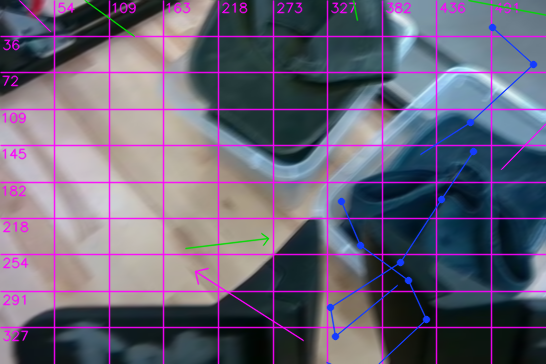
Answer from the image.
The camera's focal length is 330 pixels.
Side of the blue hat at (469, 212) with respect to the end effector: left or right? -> Right.
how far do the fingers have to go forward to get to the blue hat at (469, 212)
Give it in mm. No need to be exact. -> About 189 millimetres.
